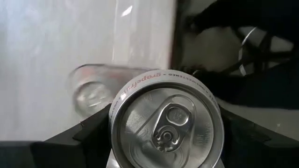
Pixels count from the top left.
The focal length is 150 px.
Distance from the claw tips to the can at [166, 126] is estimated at 28 millimetres.
